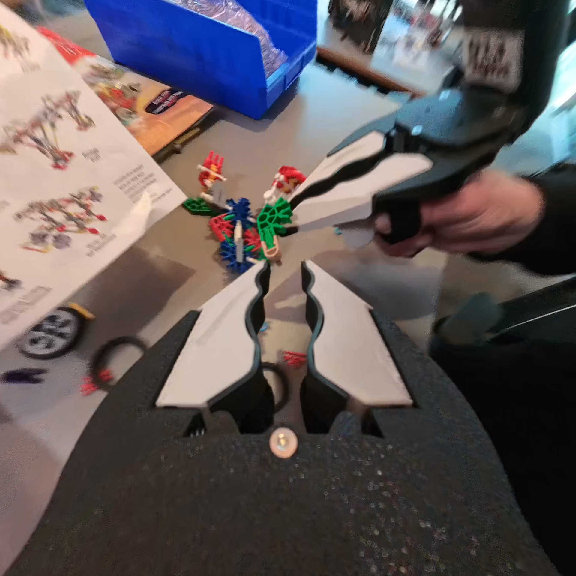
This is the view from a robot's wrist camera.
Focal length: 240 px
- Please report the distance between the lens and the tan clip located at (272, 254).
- Somewhere near 5.5 in.
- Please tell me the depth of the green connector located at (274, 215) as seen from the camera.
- 6.1 in.
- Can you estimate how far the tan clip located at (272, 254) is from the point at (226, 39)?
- I'd say 13.5 in.
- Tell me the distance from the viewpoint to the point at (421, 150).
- I'd say 6.1 in.
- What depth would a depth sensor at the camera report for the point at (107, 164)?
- Maybe 6.3 in.
